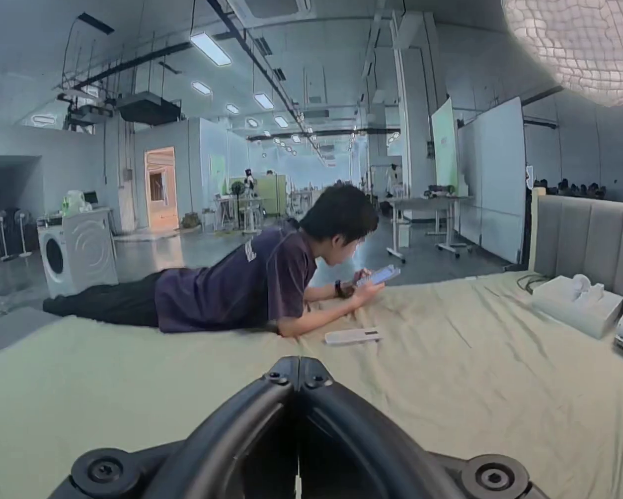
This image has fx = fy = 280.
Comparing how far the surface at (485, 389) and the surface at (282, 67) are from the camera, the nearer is the surface at (485, 389).
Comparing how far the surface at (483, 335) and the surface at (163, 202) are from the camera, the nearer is the surface at (483, 335).
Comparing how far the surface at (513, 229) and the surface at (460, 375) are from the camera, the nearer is the surface at (460, 375).
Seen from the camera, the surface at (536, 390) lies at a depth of forty centimetres.
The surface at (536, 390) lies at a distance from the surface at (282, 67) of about seven hundred seventy-three centimetres.
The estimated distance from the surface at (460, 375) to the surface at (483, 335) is twenty centimetres.
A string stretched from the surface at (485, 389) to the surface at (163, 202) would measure seven hundred ninety-seven centimetres.
